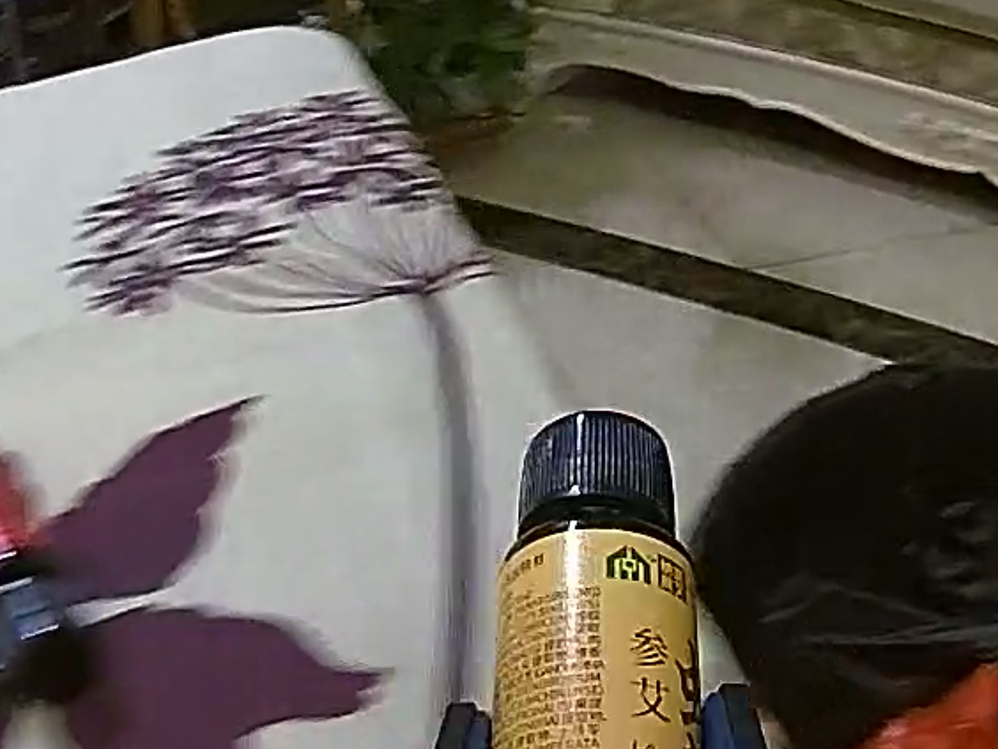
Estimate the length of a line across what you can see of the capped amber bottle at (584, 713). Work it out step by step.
True size ≈ 2.2 cm
Edges: (491, 713), (698, 713)
Size in the image = 698 − 491 = 207 px
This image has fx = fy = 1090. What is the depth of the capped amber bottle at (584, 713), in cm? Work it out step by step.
Distance from the camera = focal length × true size ÷ size in the image = 1090 × 2.2 ÷ 207 = 11.6 cm
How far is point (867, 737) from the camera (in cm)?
32.0
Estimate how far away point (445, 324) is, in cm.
25.5
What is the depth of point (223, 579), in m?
0.20
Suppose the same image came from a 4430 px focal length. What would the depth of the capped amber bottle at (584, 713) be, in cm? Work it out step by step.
Distance from the camera = focal length × true size ÷ size in the image = 4430 × 2.2 ÷ 207 = 47.1 cm
